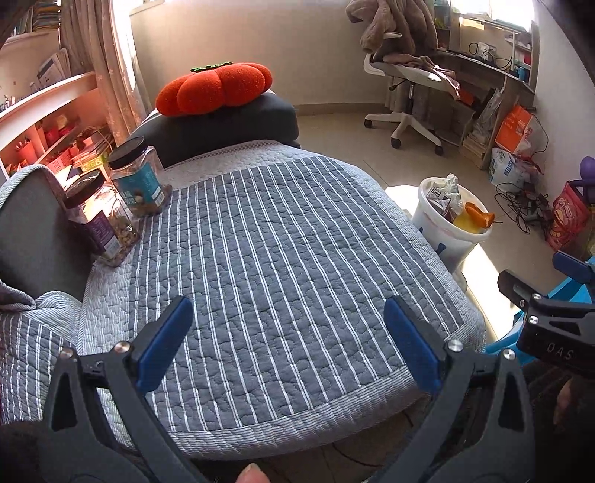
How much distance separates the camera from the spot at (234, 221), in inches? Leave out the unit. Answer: 15.3
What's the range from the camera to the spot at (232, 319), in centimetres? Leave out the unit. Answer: 27.0
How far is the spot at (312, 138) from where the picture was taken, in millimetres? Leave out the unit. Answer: 1195
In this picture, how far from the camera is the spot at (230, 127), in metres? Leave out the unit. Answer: 0.535
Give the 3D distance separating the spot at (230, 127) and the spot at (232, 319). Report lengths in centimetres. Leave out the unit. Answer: 47.6
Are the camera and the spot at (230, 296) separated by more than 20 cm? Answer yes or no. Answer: yes
